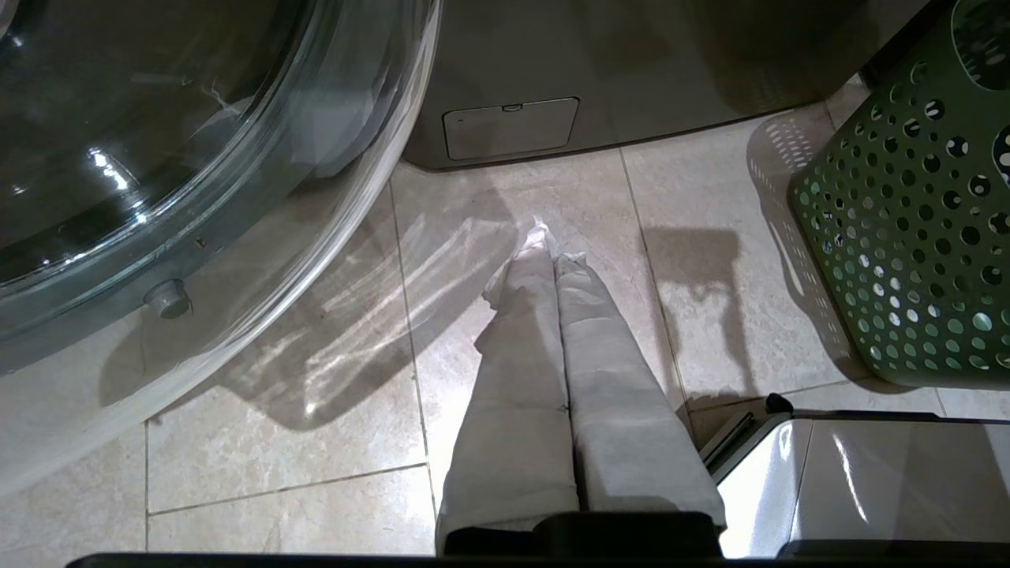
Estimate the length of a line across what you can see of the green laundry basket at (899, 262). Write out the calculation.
Real size ≈ 36.1 cm
Edge pixels: (899, 65), (899, 383)
Apparent size = 383 - 65 = 318 px
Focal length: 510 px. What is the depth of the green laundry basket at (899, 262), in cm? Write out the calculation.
Distance from the camera = focal length · real size / apparent size = 510 · 36.1 / 318 = 57.9 cm
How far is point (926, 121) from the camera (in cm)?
48.2
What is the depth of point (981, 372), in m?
0.499
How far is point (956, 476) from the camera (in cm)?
40.4
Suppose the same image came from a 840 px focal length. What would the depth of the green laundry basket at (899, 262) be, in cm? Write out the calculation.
Distance from the camera = focal length · real size / apparent size = 840 · 36.1 / 318 = 95.4 cm
